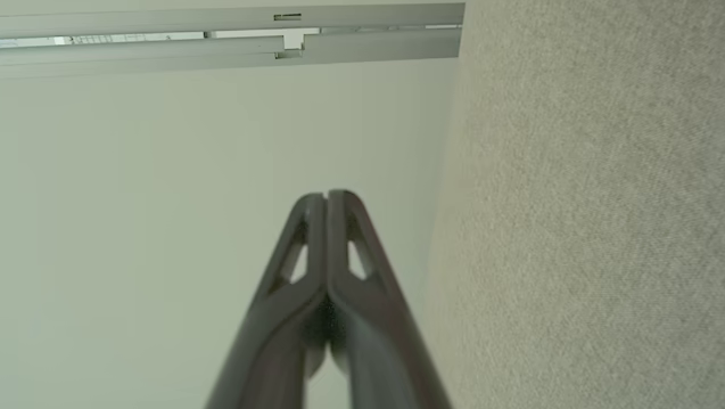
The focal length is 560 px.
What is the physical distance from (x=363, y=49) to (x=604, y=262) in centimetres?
50.4

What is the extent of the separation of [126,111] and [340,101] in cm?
27.3

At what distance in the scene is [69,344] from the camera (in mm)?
896

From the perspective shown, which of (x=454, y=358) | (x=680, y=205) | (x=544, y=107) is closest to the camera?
(x=680, y=205)

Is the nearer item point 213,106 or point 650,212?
point 650,212

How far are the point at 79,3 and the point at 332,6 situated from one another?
29.5 cm

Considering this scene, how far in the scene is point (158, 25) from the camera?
0.626 meters

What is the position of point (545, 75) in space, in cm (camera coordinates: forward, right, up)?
(26.2, 8.4, 5.9)

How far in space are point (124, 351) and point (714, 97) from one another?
94.4 cm

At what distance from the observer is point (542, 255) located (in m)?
0.279

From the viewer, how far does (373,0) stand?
2.152 ft

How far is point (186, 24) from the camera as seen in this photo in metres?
0.629

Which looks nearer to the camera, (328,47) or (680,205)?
(680,205)

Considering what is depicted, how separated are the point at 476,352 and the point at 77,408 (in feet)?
2.907

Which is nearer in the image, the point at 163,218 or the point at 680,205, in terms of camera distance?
the point at 680,205

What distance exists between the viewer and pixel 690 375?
0.190 metres

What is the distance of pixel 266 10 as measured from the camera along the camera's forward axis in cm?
63.4

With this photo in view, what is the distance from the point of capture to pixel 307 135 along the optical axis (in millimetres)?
733

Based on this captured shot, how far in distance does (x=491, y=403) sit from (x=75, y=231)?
0.642 meters

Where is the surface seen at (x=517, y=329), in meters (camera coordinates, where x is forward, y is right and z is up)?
(0.314, 0.082, -0.067)

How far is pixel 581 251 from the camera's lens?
0.801 ft

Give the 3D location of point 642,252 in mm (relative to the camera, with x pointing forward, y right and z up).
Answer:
(206, 97, -16)

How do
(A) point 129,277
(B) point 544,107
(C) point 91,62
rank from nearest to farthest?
(B) point 544,107, (C) point 91,62, (A) point 129,277
